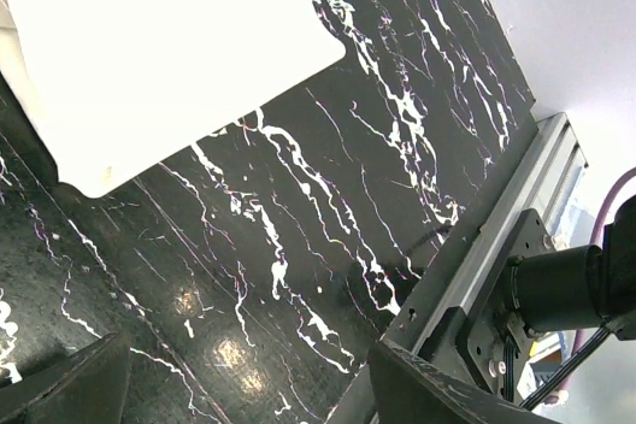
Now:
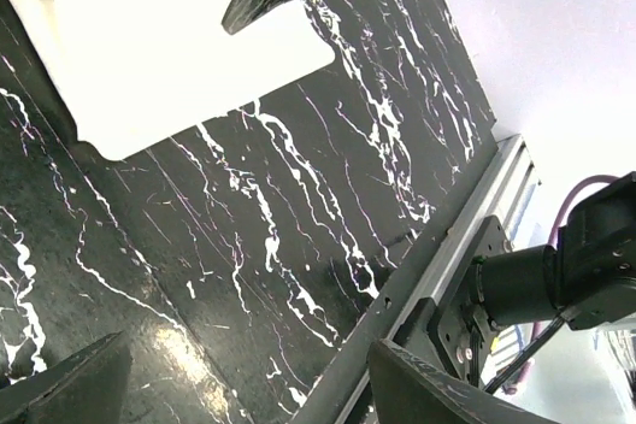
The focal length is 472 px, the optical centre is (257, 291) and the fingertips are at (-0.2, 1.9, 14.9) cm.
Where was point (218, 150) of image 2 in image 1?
[217, 173]
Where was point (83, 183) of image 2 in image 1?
[67, 227]
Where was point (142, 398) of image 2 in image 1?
out of view
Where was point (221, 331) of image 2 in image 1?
[223, 370]
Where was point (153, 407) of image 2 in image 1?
out of view
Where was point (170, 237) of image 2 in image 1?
[165, 275]
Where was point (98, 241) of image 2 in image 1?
[85, 288]
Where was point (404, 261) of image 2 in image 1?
[429, 270]
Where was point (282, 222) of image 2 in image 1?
[290, 243]
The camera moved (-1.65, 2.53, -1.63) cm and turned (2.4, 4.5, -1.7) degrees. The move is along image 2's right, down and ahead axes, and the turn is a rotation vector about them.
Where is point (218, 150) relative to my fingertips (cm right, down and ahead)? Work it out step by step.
Match in image 1: (217, 173)
Lens distortion: small
With the camera's turn undone = (217, 173) rotated by (-2.4, -4.5, 1.7) degrees = (183, 191)
Shift in y = 191 - 150 = 41 px
Pixels from centre = 191 - 291 = -100 px
Depth = (focal length · move down - pixels from centre · move ahead) / shift = (472 · 2.53 - (-100) · (-1.63)) / 41 = (1194.16 - 163) / 41 = 1031.16 / 41 = 25.2 cm
Right of the camera = (x - centre x) · depth / focal length = (218 - 257) · 25.2 / 472 = -2.1 cm
Down from the camera = (y - centre y) · depth / focal length = (150 - 291) · 25.2 / 472 = -7.5 cm
Offset = (right, down, depth) - fingertips = (-2.1, -7.5, 25.2) - (-0.2, 1.9, 14.9) = (-1.9, -9.4, 10.3) cm
Between the fingers? no
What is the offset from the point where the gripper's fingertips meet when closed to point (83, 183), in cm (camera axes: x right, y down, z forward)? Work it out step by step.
Match in image 1: (67, 227)
Lens distortion: small
With the camera's turn undone = (67, 227) rotated by (-2.4, -4.5, 1.7) degrees = (25, 239)
Shift in x = 25 - 83 = -58 px
Pixels from centre = 25 - 257 = -232 px
Depth = (focal length · move right - pixels from centre · move ahead) / shift = (472 · (-1.65) - (-232) · (-1.63)) / (-58) = (-778.8 - 378.16) / (-58) = -1156.96 / (-58) = 19.9 cm
Right of the camera = (x - centre x) · depth / focal length = (83 - 257) · 19.9 / 472 = -7.3 cm
Down from the camera = (y - centre y) · depth / focal length = (183 - 291) · 19.9 / 472 = -4.6 cm
Offset = (right, down, depth) - fingertips = (-7.3, -4.6, 19.9) - (-0.2, 1.9, 14.9) = (-7.1, -6.5, 5.0) cm
Between the fingers? no
